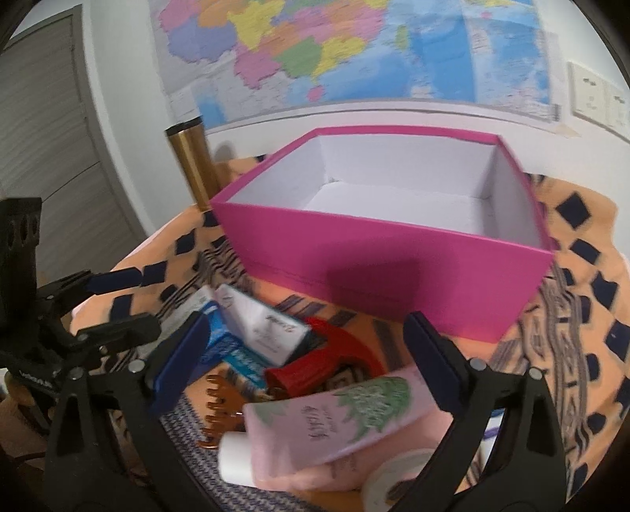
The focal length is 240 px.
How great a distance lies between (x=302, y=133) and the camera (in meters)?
0.438

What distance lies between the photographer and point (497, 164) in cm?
23.5

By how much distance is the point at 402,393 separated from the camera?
4.47 inches

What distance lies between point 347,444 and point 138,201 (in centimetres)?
148.3

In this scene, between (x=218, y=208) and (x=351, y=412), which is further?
(x=218, y=208)

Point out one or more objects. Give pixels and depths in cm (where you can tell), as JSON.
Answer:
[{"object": "brown comb", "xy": [221, 410], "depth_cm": 15.0}, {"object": "pink tube", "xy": [335, 422], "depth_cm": 10.5}, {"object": "tape roll", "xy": [397, 477]}]

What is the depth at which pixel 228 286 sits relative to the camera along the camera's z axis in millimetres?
244

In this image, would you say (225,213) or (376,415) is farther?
(225,213)

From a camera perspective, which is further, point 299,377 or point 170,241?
point 170,241

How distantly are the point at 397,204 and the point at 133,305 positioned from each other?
0.413 metres

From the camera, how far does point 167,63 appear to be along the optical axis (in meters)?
0.466

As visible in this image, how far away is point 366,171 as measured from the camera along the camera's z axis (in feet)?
1.227

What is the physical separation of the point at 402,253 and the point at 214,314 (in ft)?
0.486

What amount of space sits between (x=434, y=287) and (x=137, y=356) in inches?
11.94

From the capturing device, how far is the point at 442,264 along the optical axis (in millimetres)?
133

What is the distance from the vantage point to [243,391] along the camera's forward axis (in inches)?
6.75

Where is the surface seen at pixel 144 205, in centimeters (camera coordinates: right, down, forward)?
(-93.6, -24.2, 117.0)

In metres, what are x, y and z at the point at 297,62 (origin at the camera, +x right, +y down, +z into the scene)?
(-0.015, -0.330, 0.342)
